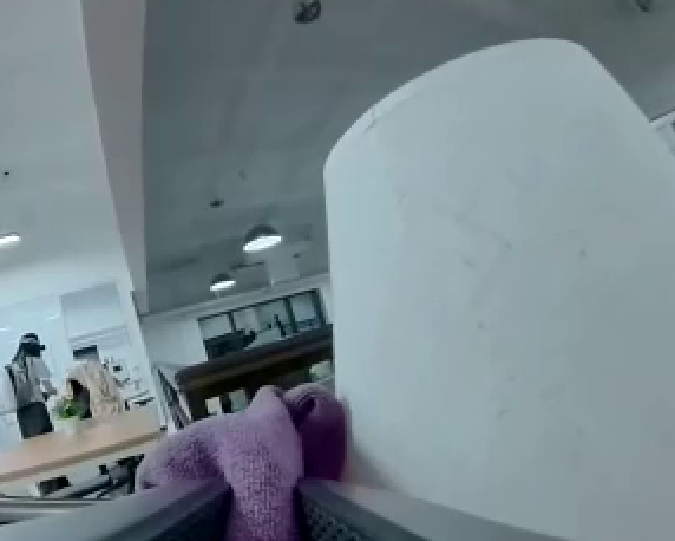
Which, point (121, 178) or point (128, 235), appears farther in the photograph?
point (128, 235)

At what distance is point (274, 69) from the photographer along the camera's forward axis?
3.529 metres

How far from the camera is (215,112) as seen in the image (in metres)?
3.781

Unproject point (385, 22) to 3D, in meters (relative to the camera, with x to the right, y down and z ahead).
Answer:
(0.585, -2.554, 3.402)

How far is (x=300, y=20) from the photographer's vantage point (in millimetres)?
2161

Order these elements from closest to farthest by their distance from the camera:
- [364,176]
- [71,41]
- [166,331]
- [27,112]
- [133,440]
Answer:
[364,176] < [133,440] < [71,41] < [27,112] < [166,331]

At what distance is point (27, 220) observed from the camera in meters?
4.102

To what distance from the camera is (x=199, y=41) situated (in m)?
2.758

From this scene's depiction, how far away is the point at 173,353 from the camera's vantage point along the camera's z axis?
21.099 ft

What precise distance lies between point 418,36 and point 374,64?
0.604 m

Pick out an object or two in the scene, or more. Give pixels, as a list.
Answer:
- purple cloth (258, 518)
- white lampshade (546, 296)

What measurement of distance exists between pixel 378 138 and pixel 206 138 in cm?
462.5

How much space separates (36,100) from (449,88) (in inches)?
162.72

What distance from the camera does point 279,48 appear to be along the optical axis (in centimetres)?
324.9

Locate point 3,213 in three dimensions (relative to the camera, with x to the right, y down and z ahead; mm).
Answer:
(-4641, -945, 3672)

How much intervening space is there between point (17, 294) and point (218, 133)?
3.803 meters

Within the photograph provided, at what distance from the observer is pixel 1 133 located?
262.5 centimetres

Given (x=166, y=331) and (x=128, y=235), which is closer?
(x=128, y=235)
